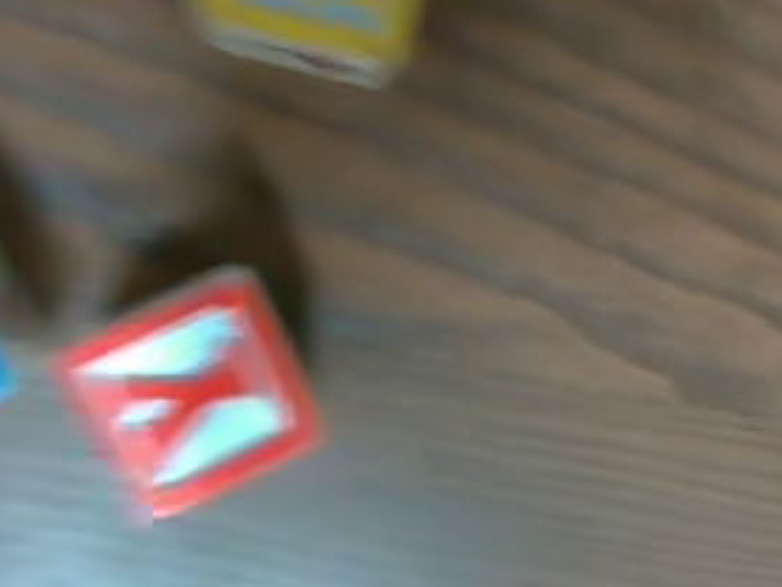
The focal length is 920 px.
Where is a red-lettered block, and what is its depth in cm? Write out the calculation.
Pixel: (185, 381)
Edges: (101, 441), (291, 346)
Span in the image = sqrt((291 - 101)^2 + (441 - 346)^2) = 212 px
Real span: about 3.2 cm
Distance = focal length * real span / span in the image = 920 * 3.2 / 212 = 13.9 cm
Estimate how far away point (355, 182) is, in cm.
17.1
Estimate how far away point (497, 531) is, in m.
0.19
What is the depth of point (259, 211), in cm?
16.7
